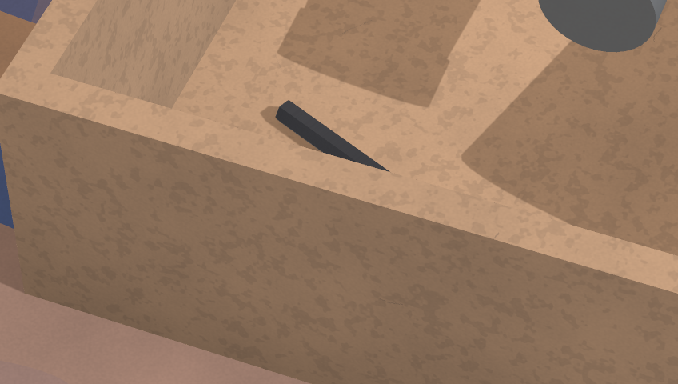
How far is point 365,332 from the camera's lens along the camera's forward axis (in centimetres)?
60.9

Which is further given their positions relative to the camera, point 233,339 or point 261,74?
point 261,74

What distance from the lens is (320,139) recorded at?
676 millimetres

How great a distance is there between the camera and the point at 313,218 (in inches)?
23.03

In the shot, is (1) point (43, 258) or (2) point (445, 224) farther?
(1) point (43, 258)

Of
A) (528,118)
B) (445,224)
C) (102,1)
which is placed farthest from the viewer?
(528,118)

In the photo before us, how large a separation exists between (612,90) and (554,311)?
132 millimetres

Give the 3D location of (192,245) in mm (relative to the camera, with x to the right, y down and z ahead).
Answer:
(-35, 13, 610)

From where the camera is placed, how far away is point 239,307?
2.040 feet

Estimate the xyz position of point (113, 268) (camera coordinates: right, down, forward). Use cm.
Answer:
(-5.5, 1.9, 63.0)

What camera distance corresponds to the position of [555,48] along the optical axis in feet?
2.309

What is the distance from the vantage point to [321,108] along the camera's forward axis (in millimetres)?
690

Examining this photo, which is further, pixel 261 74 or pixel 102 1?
pixel 261 74

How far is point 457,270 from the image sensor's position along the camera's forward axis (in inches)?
22.79

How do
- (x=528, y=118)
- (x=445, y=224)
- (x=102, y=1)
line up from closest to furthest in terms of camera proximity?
(x=445, y=224)
(x=102, y=1)
(x=528, y=118)

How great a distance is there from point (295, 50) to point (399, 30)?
1.16 inches

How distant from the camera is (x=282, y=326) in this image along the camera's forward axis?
0.621 meters

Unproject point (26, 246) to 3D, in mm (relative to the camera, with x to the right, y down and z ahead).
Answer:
(-77, 13, 637)

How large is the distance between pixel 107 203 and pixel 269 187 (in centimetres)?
4.9

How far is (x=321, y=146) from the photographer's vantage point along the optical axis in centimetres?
67.6

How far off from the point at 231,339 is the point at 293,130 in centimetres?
7.3

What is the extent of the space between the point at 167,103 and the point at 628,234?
128mm

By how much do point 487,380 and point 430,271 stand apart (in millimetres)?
37
